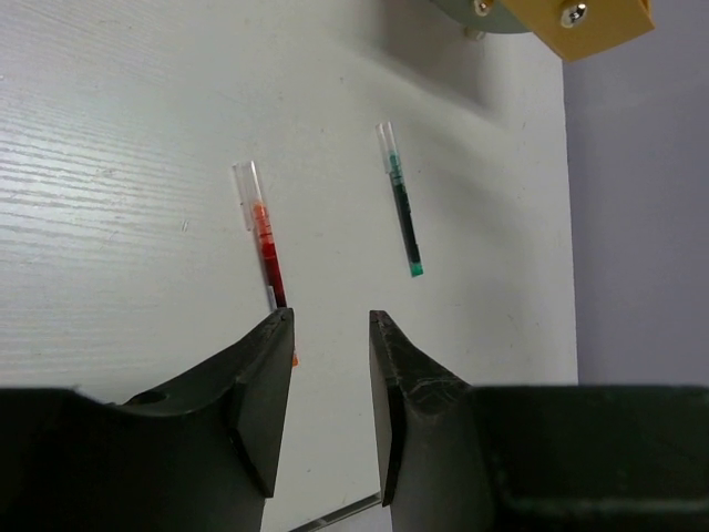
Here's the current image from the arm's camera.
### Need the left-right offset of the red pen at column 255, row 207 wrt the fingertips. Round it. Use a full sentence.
Lining my fingers up with the red pen at column 255, row 207 takes a sideways move of 6 centimeters left.

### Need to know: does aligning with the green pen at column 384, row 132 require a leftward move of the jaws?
No.

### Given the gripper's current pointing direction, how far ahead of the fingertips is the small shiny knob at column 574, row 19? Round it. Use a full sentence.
For the fingertips to be even with the small shiny knob at column 574, row 19, the arm must advance 31 centimeters.

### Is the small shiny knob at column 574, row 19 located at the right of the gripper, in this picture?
Yes.

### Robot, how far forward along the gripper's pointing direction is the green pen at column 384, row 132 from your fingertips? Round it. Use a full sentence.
For the fingertips to be even with the green pen at column 384, row 132, the arm must advance 26 centimeters.

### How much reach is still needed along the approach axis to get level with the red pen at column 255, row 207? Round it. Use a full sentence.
Along the tool axis, the red pen at column 255, row 207 sits beyond the tool tip by 13 centimeters.

